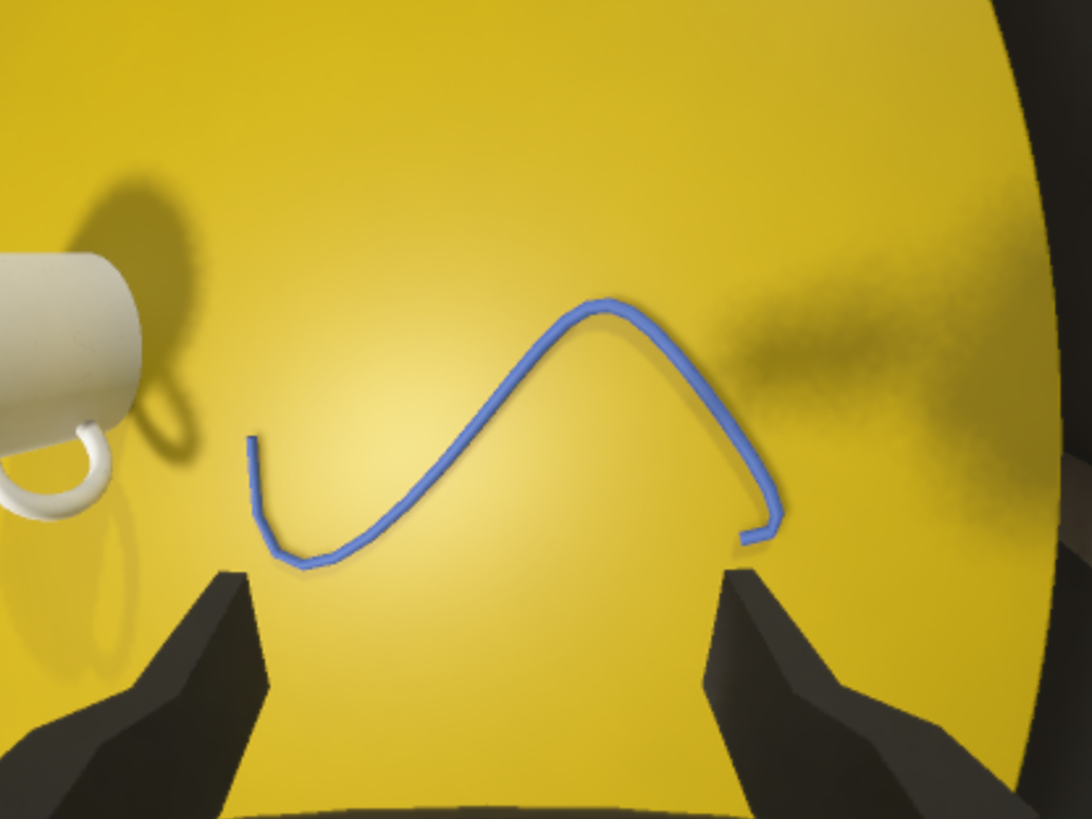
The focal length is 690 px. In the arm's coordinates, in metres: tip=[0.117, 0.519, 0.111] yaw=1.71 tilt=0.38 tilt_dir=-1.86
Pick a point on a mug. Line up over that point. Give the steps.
Mug: pixel (11, 366)
Spot straight below the gripper: (613, 469)
Error right in the picture ≈ -0.199 m
Error up in the picture ≈ 0.037 m
Picture right, in the arm's axes = (cos(yaw), sin(yaw)) = (cos(1.71), sin(1.71)) = (-0.139, 0.990)
Picture up, in the arm's axes = (-sin(yaw), cos(yaw)) = (-0.990, -0.139)
Move = error right · picture right + error up · picture up = -0.199 · (-0.139, 0.990) + 0.037 · (-0.990, -0.139) = (-0.009, -0.202) m
Target = tip + move = (0.117, 0.519) + (-0.009, -0.202) = (0.108, 0.317) m
Distance to move = √((-0.009)² + (-0.202)²) = 0.202 m
Lined up before the move (within 0.02 m)? 0.202 ≥ 0.02, so no
